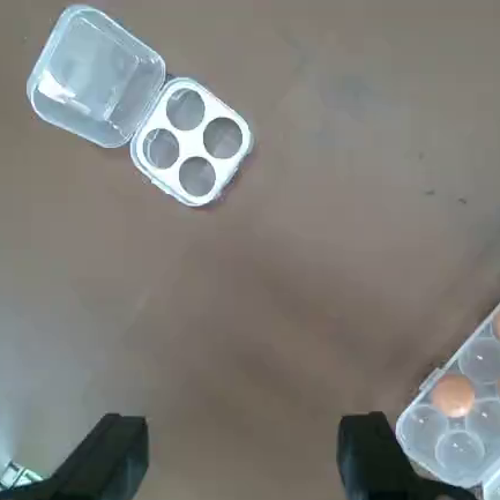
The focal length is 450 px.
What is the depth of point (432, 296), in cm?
47.4
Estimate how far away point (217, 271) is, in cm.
49.9
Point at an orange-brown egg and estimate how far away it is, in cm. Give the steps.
Position in the image: (452, 395)
Edges: (441, 411), (467, 379)
Size in the image = √((467 - 441)² + (411 - 379)²) = 41 px
Actual size ≈ 4.2 cm
Depth = focal length · actual size / size in the image = 450 · 4.2 / 41 = 46.1 cm
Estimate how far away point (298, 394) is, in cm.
51.6
